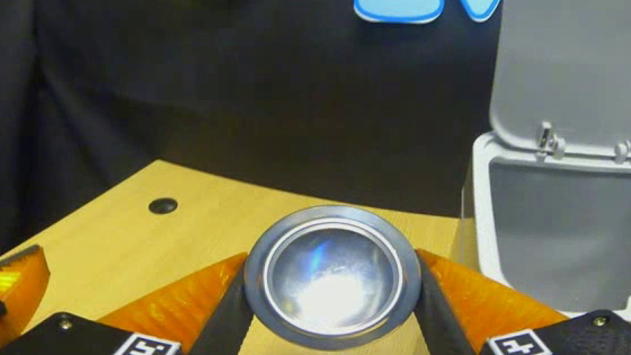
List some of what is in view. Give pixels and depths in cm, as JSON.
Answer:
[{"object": "pop can", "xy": [332, 273], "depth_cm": 13.0}]

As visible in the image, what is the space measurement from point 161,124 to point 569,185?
2.104ft

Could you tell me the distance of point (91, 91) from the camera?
0.564 meters

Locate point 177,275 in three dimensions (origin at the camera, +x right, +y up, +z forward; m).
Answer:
(-0.189, -0.164, 0.462)

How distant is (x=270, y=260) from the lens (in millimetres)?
130

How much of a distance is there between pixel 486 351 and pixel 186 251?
1.623ft

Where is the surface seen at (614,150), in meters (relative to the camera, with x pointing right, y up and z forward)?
(0.249, 0.008, 0.224)

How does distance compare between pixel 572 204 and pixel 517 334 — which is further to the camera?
pixel 572 204

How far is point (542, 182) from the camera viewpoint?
26.1 cm

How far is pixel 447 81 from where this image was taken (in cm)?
44.8

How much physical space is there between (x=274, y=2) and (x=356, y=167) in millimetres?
316

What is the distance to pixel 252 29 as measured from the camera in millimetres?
490

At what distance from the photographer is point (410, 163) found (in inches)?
21.15

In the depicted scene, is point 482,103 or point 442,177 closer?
point 482,103

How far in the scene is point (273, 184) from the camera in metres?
0.654

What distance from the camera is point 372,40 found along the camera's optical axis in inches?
17.65

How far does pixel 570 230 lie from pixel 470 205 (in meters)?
0.177
